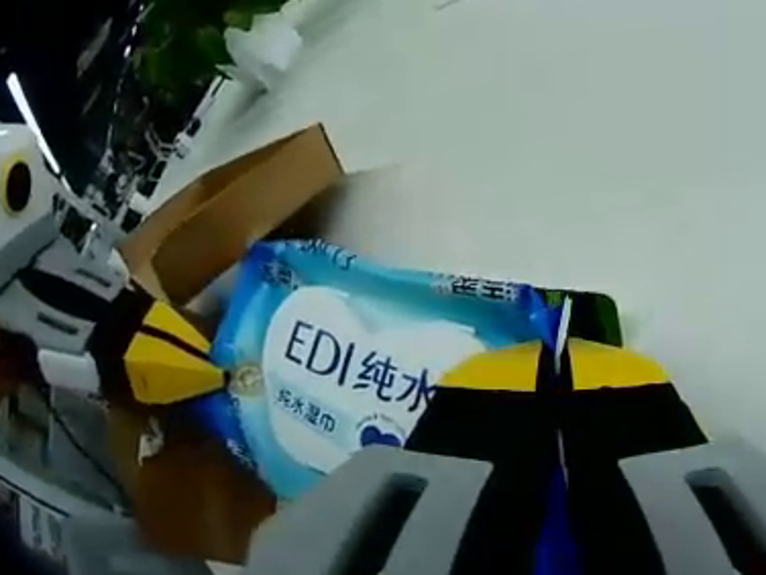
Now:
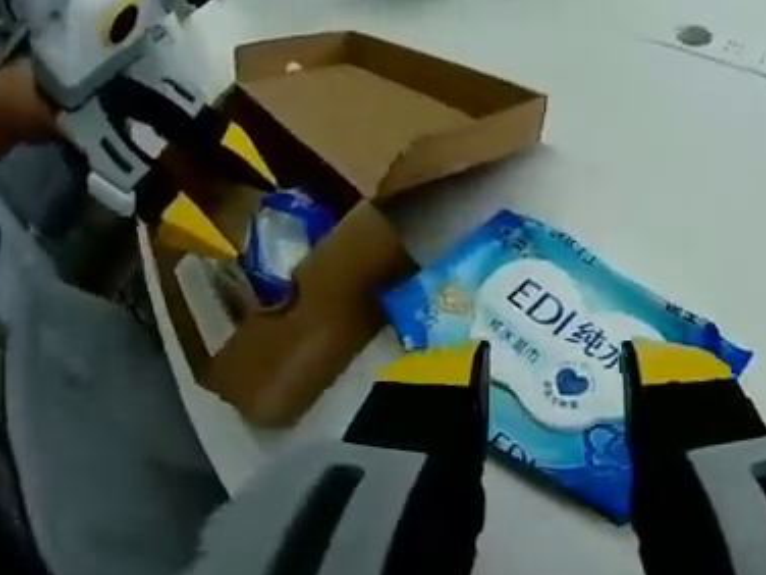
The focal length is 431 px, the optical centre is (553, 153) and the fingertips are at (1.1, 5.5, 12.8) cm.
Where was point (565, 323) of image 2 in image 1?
[346, 364]
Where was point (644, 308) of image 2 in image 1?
[437, 303]
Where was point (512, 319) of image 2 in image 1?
[297, 381]
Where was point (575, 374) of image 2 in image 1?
[379, 431]
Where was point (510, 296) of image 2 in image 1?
[287, 351]
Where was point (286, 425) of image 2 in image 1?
[241, 559]
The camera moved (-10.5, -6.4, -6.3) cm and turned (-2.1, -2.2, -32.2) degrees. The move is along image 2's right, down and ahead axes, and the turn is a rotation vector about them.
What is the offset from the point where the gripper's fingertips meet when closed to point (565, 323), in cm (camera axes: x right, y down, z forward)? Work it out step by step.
Match in image 1: (346, 364)
Lens distortion: too large to triangulate
Estimated depth ≈ 20.7 cm
Right of the camera ≈ 0.6 cm
Down from the camera ≈ 8.6 cm
From the fingertips = (right, down, depth) − fingertips = (0.6, 8.6, 20.7) − (1.1, 5.5, 12.8) = (-0.5, 3.1, 7.9) cm
Between the fingers? no
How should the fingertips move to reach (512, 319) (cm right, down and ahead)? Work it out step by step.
Match in image 1: (297, 381)
Lens distortion: too large to triangulate
Estimated depth ≈ 21.1 cm
Right of the camera ≈ -2.2 cm
Down from the camera ≈ 8.6 cm
From the fingertips = (right, down, depth) − fingertips = (-2.2, 8.6, 21.1) − (1.1, 5.5, 12.8) = (-3.3, 3.1, 8.3) cm
Between the fingers? no
